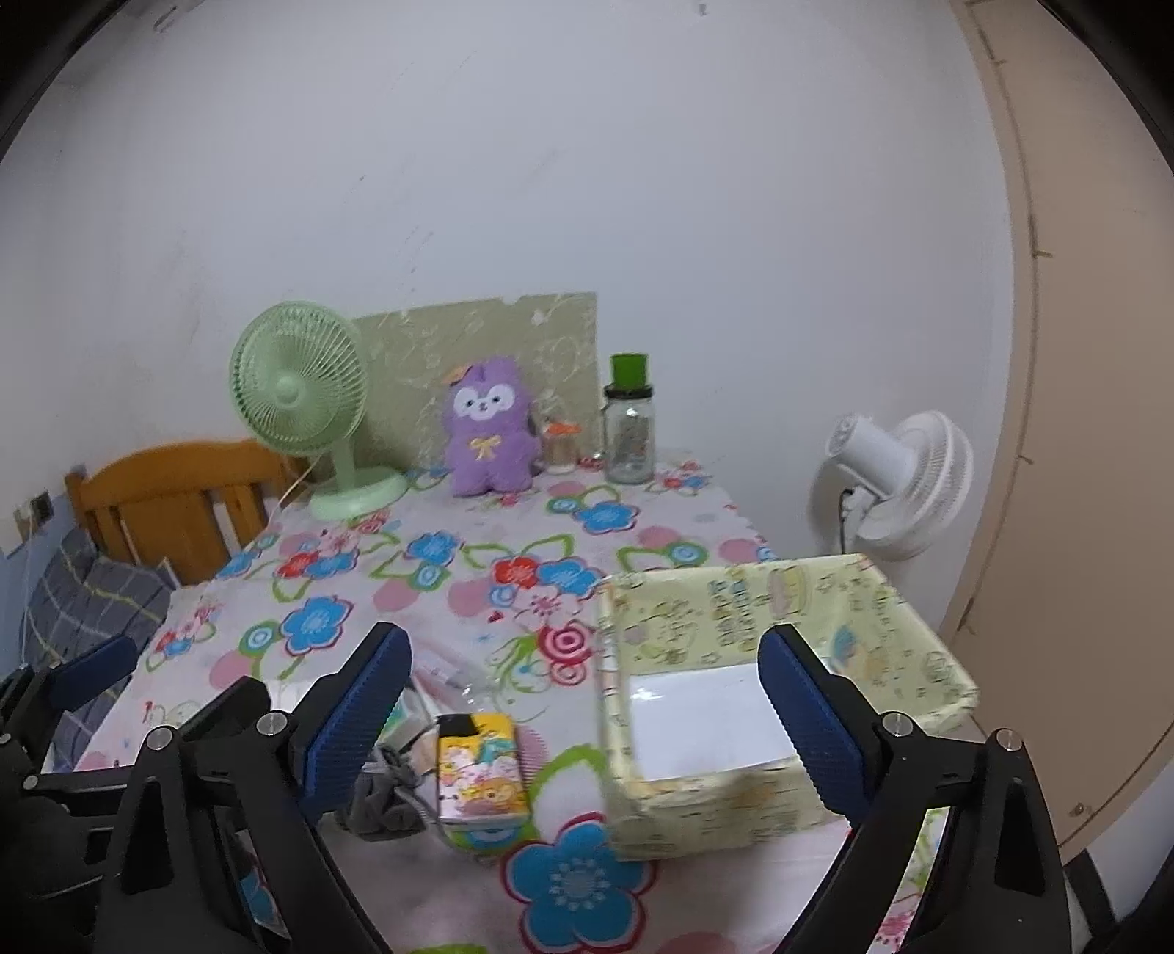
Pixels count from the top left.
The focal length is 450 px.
With only leftward moves allowed in the camera's view, which of the green lid or the green desk fan should be moved to close the gap between them?
Answer:
The green lid.
To slide the green lid until it touches the green desk fan, which way, right or left, must the green lid be pushed as seen in the image?
Answer:
Left.
